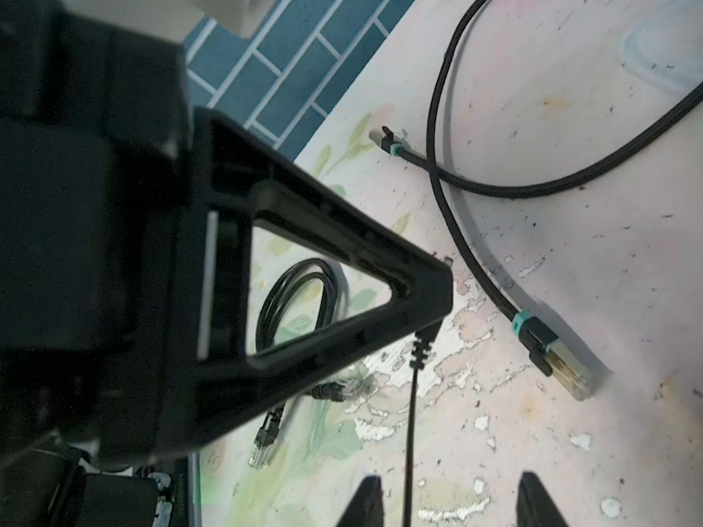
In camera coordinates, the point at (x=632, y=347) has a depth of 14.5 centimetres.
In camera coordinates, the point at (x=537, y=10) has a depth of 27.9 centimetres.
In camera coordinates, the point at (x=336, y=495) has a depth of 23.7 centimetres.
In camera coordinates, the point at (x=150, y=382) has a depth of 7.7 centimetres.
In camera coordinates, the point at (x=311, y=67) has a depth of 51.8 centimetres.
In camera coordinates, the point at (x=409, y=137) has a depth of 33.7 centimetres.
